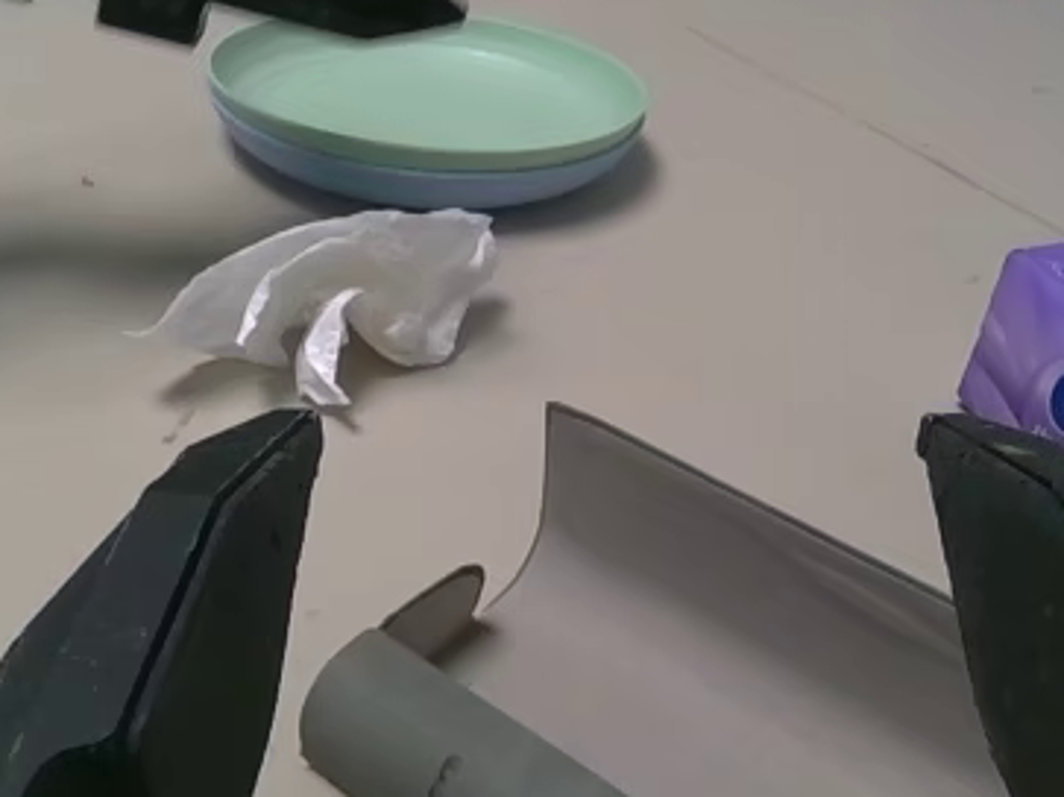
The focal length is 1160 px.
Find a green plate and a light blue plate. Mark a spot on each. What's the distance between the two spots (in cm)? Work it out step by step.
Green plate: pixel (493, 98), depth ≈ 54.3 cm
Light blue plate: pixel (382, 186), depth ≈ 44.0 cm
Gap in the image plane ≈ 6.9 cm
Depth gap = 54.3 - 44.0 = 10.3 cm
Total distance = √(gap in the image plane² + depth gap²) = √(6.9² + 10.3²) = 12.4 cm
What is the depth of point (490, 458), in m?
0.330
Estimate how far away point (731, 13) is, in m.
0.762
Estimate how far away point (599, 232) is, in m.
0.461
